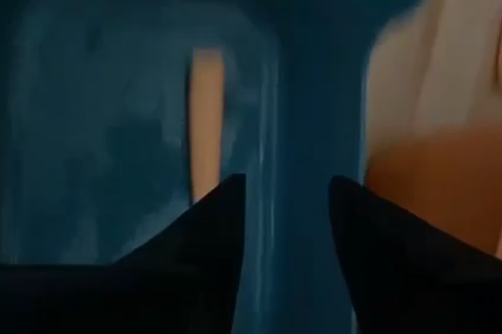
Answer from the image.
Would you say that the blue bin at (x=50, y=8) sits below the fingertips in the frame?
no

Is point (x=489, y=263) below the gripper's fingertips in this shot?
yes

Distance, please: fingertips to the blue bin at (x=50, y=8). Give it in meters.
0.173 meters

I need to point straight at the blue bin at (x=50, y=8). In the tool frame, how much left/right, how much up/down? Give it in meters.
left: 0.120 meters, up: 0.046 meters

